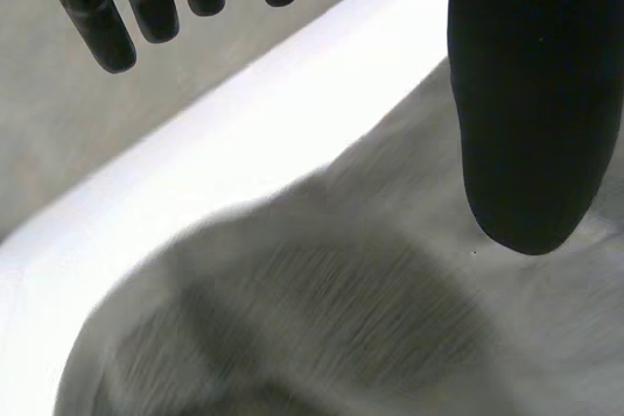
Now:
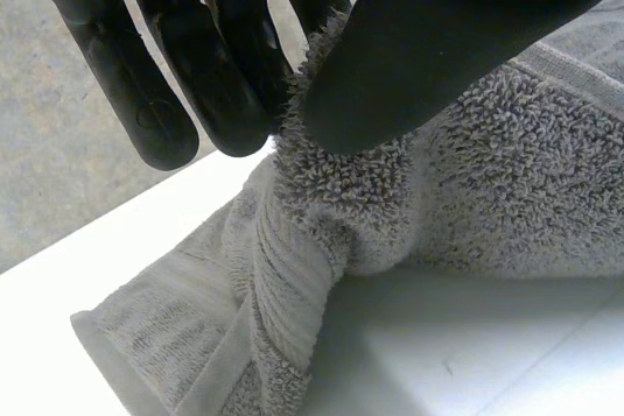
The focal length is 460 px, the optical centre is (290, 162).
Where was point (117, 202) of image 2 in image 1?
[153, 125]
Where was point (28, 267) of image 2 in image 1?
[82, 189]
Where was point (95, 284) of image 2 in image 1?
[152, 193]
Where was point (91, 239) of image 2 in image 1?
[136, 159]
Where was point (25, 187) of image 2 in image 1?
[67, 116]
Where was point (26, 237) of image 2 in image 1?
[74, 163]
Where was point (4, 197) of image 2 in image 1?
[50, 127]
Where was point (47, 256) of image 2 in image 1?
[97, 178]
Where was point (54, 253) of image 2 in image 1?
[103, 175]
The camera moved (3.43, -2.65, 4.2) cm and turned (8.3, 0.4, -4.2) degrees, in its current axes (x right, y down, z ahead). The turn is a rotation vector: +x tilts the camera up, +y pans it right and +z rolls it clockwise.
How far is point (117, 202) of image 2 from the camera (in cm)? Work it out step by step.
Match in image 1: (153, 125)
Lens distortion: small
Corrected for the turn = (153, 125) rotated by (-8.3, -0.4, 4.2) degrees = (151, 182)
Shift in x = 151 - 117 = 34 px
Pixels from centre = 151 - 290 = -139 px
Depth = (focal length · move right - pixels from centre · move ahead) / shift = (460 · 3.43 - (-139) · 4.2) / 34 = (1577.8 - (-583.8)) / 34 = 2161.6 / 34 = 63.6 cm
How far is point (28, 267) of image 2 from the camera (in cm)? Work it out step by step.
Match in image 1: (82, 189)
Lens distortion: small
Corrected for the turn = (82, 189) rotated by (-8.3, -0.4, 4.2) degrees = (71, 241)
Shift in x = 71 - 28 = 43 px
Pixels from centre = 71 - 290 = -219 px
Depth = (focal length · move right - pixels from centre · move ahead) / shift = (460 · 3.43 - (-219) · 4.2) / 43 = (1577.8 - (-919.8)) / 43 = 2497.6 / 43 = 58.1 cm
